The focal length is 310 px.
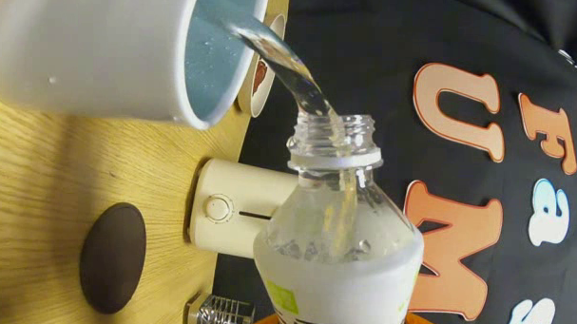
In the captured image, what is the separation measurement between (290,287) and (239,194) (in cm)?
23.7

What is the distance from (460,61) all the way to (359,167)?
86.2 cm

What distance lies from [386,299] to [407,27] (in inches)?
34.10

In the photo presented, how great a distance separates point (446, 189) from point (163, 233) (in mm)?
591

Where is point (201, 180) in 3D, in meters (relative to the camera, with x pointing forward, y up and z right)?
(0.306, -0.019, -0.089)

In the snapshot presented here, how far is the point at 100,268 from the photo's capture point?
139 millimetres

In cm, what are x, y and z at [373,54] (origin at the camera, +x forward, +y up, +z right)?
(70.4, 30.6, 19.6)

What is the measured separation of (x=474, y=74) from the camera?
2.419ft

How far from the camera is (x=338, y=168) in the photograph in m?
0.09

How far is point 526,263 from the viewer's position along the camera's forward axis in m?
0.61

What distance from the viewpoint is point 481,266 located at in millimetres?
586

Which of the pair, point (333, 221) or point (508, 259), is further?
point (508, 259)

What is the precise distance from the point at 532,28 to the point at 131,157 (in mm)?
1432

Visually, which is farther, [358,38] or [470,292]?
[358,38]

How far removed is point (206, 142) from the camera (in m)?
0.33

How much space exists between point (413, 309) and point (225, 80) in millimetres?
650

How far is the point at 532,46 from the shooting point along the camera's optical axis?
85.0 centimetres

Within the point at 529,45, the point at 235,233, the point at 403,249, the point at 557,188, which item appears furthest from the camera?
the point at 529,45

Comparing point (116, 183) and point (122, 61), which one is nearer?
point (122, 61)

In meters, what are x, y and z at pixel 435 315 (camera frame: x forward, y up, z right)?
(0.546, -0.388, 0.310)

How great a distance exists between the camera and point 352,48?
0.70m

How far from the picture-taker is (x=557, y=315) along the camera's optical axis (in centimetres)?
59.3

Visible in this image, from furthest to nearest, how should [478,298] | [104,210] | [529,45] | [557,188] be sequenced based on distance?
[529,45] > [557,188] > [478,298] > [104,210]
